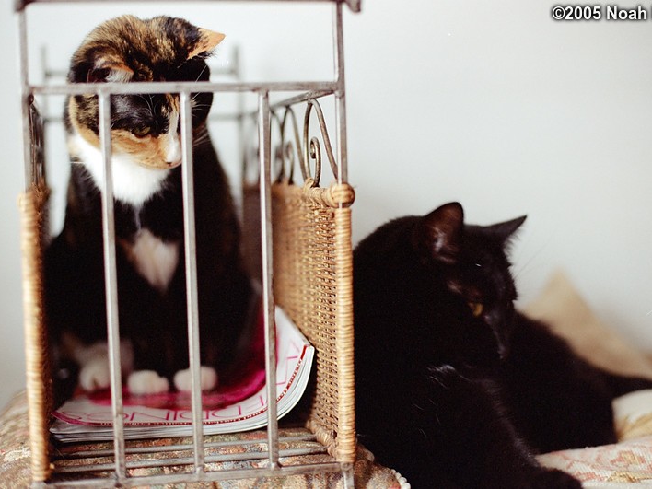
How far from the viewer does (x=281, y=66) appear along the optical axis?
1380mm

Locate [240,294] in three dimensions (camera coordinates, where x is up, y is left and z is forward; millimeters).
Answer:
(-94, 161, 1170)

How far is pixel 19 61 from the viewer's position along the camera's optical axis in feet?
2.20

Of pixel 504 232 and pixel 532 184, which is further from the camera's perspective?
pixel 532 184

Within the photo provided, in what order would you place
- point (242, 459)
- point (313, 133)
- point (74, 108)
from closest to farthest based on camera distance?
1. point (242, 459)
2. point (74, 108)
3. point (313, 133)

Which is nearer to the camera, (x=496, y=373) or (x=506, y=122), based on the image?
(x=496, y=373)

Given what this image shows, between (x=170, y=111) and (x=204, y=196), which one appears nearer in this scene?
(x=170, y=111)

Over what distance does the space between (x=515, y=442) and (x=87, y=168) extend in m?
0.78

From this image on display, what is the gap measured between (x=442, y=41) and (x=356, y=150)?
1.06ft

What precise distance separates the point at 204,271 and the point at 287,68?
1.80 feet

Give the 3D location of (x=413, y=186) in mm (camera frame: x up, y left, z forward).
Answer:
(138, -207, 1470)

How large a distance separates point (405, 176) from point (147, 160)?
69 cm

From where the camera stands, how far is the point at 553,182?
155 cm

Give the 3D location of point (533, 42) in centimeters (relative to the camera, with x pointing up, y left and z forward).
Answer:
(49, -50, 149)

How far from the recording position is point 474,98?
58.1 inches

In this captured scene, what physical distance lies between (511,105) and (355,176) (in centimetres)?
42

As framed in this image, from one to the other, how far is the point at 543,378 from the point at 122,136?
0.85 metres

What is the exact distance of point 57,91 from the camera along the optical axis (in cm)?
69

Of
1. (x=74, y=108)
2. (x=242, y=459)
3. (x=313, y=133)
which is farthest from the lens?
(x=313, y=133)

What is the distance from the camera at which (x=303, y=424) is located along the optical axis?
938 millimetres

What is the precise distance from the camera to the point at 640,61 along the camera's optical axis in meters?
1.54

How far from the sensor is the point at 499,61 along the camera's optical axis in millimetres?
1474

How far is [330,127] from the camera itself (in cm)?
139
